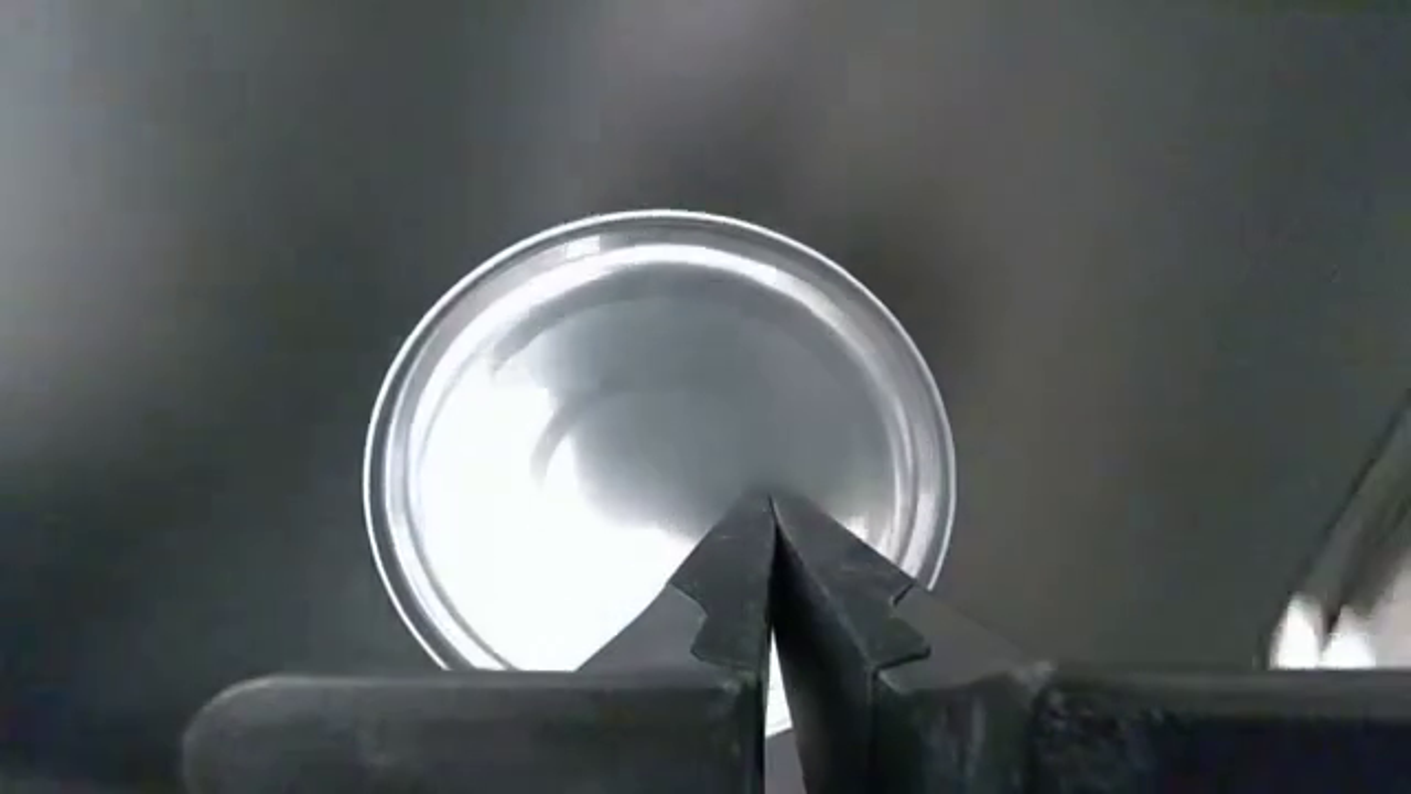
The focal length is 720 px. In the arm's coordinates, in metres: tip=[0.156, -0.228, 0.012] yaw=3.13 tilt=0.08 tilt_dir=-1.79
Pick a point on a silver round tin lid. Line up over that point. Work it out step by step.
Silver round tin lid: pixel (658, 433)
Going straight down, the gripper lands at: (760, 463)
Offset right in the image ≈ -0.019 m
Offset up in the image ≈ 0.007 m
Image right, in the arm's axes = (cos(yaw), sin(yaw)) = (cos(3.13), sin(3.13)) = (-1.000, 0.012)
Image up, in the arm's axes = (-sin(yaw), cos(yaw)) = (-0.012, -1.000)
Move = offset right × image right + offset up × image up = -0.019 × (-1.000, 0.012) + 0.007 × (-0.012, -1.000) = (0.019, -0.007) m
Goal = tip + move = (0.156, -0.228) + (0.019, -0.007) = (0.175, -0.235) m
Distance to move = √(0.019² + (-0.007)²) = 0.02025 m
Lined up before the move (within 0.02 m)? 0.02025 ≥ 0.02, so no
